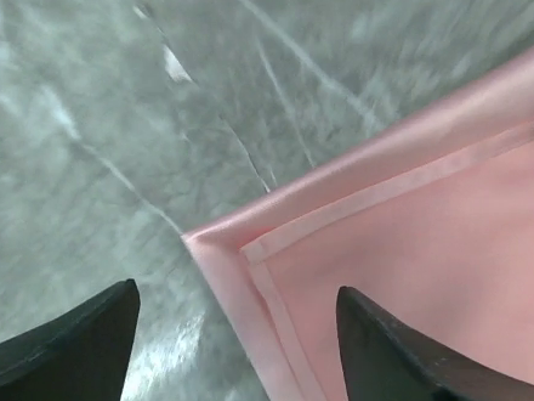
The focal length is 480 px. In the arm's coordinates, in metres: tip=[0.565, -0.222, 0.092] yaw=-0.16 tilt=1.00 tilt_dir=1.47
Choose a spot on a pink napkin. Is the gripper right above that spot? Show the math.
Pink napkin: pixel (465, 218)
Where the gripper would land: (254, 294)
Error right in the picture: about 0.093 m
Error up in the picture: about 0.034 m
Picture right, in the arm's axes = (cos(yaw), sin(yaw)) = (cos(-0.16), sin(-0.16)) = (0.987, -0.159)
Picture up, in the arm's axes = (-sin(yaw), cos(yaw)) = (0.159, 0.987)
Move = error right * picture right + error up * picture up = 0.093 * (0.987, -0.159) + 0.034 * (0.159, 0.987) = (0.097, 0.019) m
New position = tip + move = (0.565, -0.222) + (0.097, 0.019) = (0.662, -0.203) m
Length of the move = sqrt(0.097^2 + 0.019^2) = 0.099 m
Lined up (within 0.02 m)? 0.099 >= 0.02, so no
